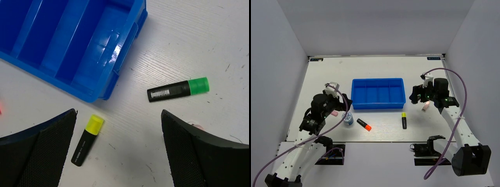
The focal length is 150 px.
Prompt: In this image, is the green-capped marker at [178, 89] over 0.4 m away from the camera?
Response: no

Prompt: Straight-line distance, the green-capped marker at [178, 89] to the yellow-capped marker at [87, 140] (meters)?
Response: 0.193 m

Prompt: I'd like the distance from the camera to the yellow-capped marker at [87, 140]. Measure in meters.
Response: Roughly 0.289 m from the viewpoint.

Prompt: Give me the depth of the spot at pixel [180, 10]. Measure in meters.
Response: Around 0.282 m.

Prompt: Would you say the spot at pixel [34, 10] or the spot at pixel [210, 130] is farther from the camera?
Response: Farther: the spot at pixel [34, 10]

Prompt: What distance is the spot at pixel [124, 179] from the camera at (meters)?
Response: Depth: 0.290 m.

